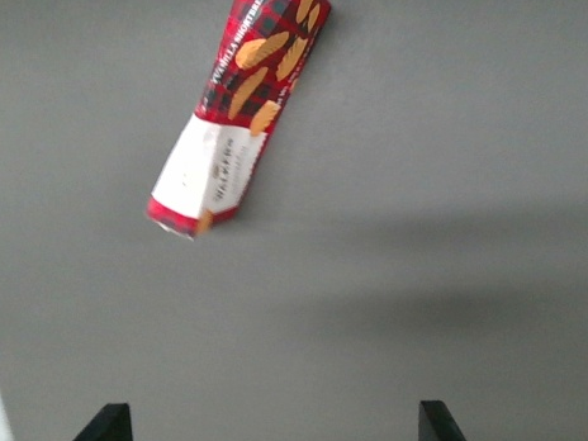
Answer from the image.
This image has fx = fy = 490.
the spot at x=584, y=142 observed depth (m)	0.42
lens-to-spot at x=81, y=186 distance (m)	0.51
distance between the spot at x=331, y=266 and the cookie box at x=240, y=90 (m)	0.19
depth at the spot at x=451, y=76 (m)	0.43
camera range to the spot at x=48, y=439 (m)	0.57
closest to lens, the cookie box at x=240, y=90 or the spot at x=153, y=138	cookie box at x=240, y=90
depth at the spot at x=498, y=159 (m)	0.43
